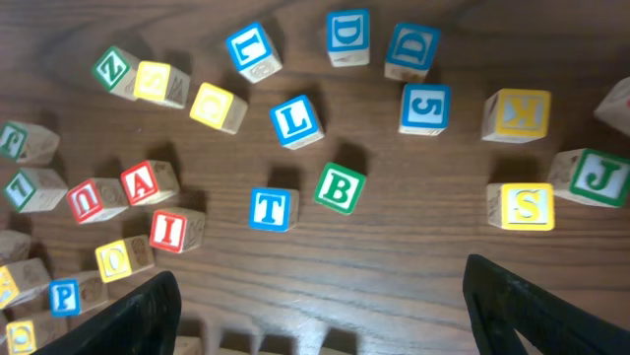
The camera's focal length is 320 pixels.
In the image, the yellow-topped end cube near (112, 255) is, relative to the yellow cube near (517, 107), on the left.
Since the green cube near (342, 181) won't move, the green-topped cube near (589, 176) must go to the left in the image to meet it.
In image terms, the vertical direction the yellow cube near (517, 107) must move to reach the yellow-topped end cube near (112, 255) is down.
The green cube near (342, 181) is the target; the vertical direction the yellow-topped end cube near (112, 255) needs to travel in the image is up.
